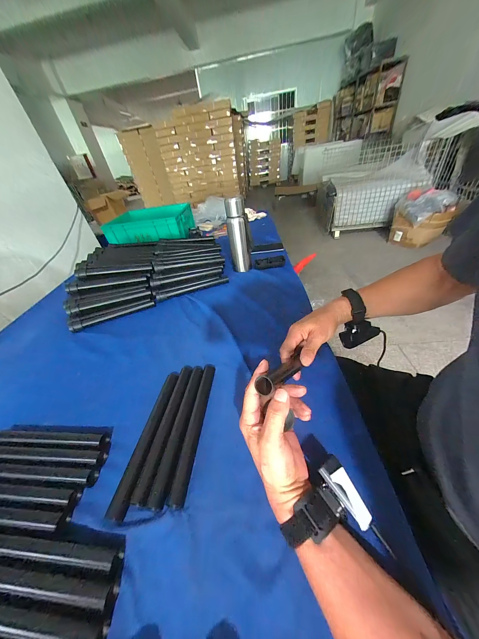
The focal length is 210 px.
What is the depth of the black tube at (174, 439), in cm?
35.9
